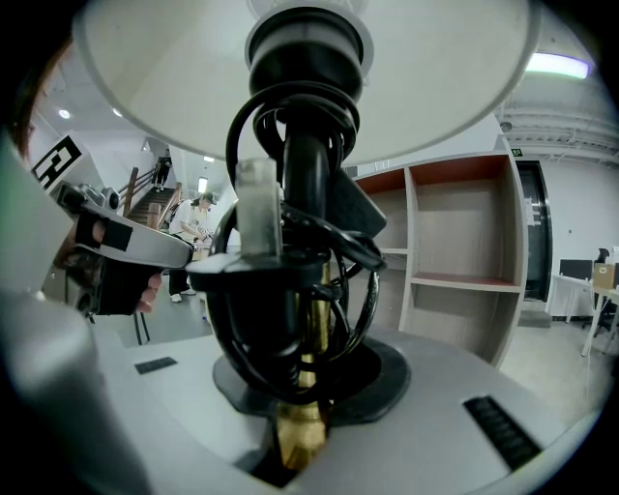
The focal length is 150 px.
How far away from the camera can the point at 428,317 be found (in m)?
0.340

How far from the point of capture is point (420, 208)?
1.237 feet

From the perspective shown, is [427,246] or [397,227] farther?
[397,227]

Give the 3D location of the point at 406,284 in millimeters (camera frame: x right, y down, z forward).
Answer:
(217, 90, 295)

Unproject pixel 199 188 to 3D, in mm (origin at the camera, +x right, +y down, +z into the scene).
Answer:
(-3121, -1606, 3331)

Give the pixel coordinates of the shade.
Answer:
(426, 72)

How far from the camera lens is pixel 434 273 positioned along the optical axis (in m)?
0.343

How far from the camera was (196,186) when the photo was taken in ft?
11.094

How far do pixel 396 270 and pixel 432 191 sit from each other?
0.877 ft

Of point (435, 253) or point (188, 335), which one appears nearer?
point (435, 253)

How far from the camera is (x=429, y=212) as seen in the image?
358mm

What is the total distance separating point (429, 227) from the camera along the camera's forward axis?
0.359 m

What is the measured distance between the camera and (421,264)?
0.374 metres

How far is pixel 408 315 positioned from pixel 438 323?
128 mm

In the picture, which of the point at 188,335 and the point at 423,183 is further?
the point at 188,335

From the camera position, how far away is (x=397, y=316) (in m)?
0.414

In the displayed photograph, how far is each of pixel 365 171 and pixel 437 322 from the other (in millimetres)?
576

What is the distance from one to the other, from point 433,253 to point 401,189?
0.223m
